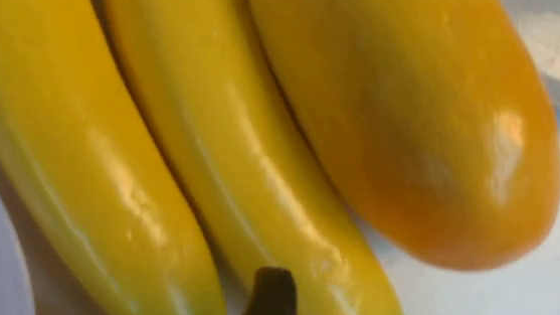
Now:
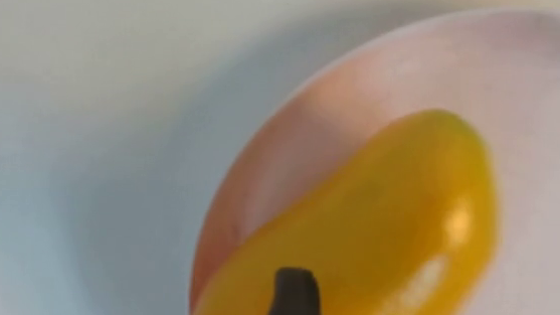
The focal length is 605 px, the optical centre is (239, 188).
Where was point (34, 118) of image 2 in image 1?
out of view
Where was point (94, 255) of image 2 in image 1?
out of view
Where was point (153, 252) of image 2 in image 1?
out of view
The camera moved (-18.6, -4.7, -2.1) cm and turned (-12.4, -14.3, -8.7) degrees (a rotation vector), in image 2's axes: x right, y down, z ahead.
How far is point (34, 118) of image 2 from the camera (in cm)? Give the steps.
Match in image 1: out of view, so can't triangulate
Depth by eye ≈ 20.8 cm
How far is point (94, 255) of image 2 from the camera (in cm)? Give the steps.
Match in image 1: out of view, so can't triangulate
Depth by eye ≈ 22.1 cm
